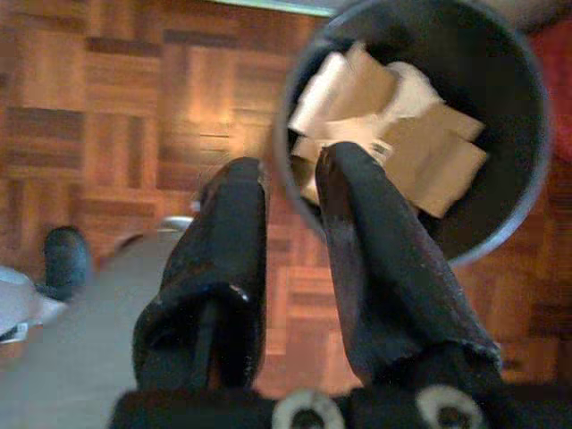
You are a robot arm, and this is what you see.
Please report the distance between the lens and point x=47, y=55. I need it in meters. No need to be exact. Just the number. 0.62
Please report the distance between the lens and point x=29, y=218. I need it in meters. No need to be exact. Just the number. 0.64
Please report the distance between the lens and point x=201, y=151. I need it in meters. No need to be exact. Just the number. 0.65
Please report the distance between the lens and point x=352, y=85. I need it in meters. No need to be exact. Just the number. 0.48
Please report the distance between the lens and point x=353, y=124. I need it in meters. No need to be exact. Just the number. 0.49
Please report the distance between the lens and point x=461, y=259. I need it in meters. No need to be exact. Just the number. 0.40
